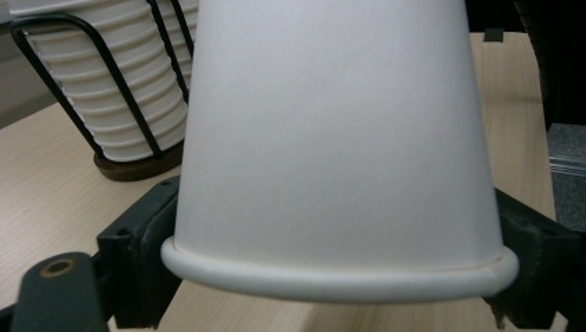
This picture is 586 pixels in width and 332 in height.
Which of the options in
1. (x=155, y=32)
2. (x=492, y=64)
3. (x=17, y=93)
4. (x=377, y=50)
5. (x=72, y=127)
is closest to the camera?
(x=377, y=50)

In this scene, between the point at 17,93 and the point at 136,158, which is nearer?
the point at 136,158

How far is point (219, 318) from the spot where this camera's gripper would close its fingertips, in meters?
0.094

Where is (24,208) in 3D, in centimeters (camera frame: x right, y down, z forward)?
(-22.9, 3.6, 25.4)

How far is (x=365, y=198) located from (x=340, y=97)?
19 mm

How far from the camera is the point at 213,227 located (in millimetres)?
63

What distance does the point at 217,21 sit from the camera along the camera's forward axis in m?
0.064

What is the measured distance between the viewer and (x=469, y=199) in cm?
5.9

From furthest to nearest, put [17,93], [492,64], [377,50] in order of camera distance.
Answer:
[17,93], [492,64], [377,50]

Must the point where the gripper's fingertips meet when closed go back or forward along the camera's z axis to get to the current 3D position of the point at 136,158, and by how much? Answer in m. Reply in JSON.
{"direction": "forward", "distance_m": 0.141}

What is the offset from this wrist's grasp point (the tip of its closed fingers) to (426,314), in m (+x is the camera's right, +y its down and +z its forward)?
(0.053, 0.062, 0.026)

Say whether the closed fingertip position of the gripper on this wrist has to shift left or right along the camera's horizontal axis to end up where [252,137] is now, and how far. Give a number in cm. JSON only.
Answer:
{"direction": "left", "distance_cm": 1.8}

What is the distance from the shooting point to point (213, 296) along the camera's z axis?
0.536 ft

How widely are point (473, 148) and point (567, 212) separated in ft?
3.627

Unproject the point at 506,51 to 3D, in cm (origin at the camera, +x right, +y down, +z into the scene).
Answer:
(24.2, -13.0, 33.7)

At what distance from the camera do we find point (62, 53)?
8.03 inches

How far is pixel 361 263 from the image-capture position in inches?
2.18

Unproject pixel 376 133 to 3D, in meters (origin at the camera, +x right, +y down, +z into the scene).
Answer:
(0.016, -0.006, 0.056)

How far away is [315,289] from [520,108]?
28.4 centimetres

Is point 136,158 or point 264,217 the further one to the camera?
point 136,158

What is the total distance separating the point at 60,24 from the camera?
189 millimetres

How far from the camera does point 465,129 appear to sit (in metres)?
0.060

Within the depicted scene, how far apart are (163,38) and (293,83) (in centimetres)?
24.8

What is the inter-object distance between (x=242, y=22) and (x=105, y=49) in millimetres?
188

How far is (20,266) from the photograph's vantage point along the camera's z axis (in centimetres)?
20.3

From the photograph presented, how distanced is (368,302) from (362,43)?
47 millimetres

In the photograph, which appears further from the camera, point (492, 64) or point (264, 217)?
point (492, 64)
